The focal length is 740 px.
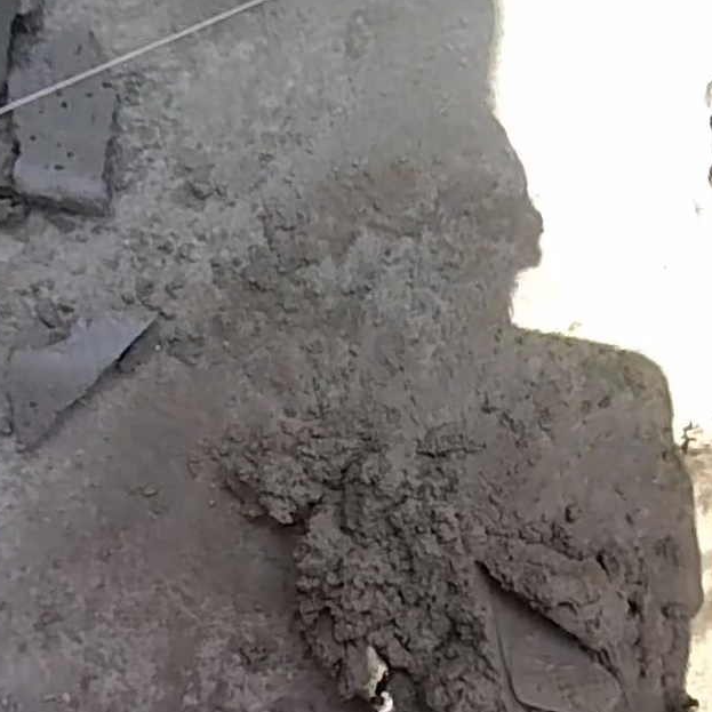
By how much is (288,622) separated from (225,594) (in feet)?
0.194

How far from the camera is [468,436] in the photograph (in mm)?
642

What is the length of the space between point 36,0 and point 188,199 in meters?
0.206

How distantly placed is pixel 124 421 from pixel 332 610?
0.788 ft

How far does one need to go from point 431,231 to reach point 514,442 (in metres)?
0.200

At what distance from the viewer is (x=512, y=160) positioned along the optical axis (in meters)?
0.680

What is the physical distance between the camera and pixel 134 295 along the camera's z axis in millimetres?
641

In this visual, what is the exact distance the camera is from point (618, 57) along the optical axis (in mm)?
708

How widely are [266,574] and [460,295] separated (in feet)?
0.970

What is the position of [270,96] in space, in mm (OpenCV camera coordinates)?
(-77, -222, 673)

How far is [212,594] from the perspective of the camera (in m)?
0.610

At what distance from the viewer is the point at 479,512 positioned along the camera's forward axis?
2.072ft

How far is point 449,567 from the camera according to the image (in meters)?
0.555

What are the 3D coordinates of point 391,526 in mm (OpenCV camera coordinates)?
(27, 137, 566)

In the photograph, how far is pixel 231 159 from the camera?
66.2 centimetres

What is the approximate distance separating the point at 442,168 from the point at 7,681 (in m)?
0.583

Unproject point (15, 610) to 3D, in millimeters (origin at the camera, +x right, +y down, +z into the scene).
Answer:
(-291, 220, 598)

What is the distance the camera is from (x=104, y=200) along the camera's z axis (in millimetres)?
630
